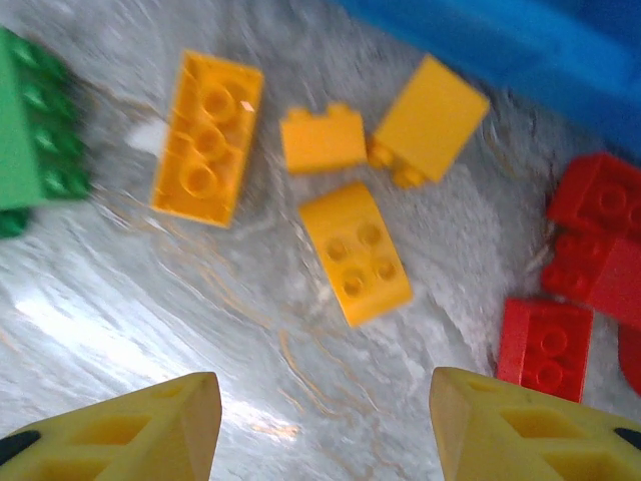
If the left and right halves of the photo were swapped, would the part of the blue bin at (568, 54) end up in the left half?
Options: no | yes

yes

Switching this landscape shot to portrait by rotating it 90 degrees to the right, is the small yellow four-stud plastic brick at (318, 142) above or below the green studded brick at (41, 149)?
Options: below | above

below

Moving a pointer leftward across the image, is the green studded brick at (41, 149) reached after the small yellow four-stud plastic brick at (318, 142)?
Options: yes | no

yes

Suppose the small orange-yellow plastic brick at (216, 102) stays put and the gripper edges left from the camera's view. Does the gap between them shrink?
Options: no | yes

yes

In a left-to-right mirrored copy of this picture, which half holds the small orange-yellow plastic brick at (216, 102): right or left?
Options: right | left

right

